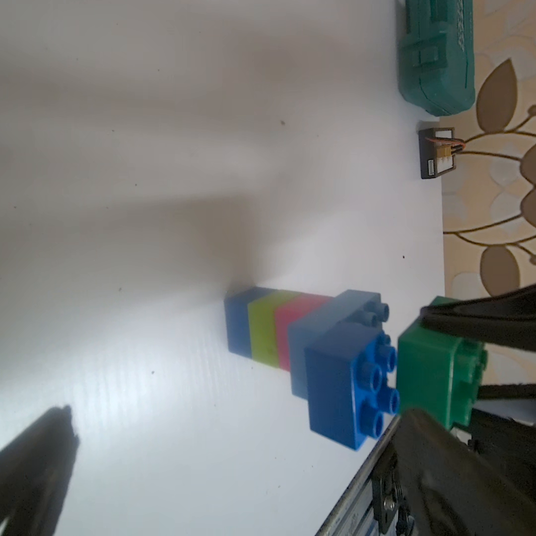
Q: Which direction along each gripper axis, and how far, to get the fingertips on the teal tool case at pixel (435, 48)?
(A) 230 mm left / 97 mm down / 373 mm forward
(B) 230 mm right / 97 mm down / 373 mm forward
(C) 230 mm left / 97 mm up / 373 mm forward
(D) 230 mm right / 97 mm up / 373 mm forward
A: (D)
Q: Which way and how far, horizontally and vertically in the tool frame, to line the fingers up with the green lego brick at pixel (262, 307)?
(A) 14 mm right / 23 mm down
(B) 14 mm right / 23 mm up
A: (A)
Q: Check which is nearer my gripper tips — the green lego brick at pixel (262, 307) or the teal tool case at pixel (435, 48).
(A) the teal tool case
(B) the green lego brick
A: (B)
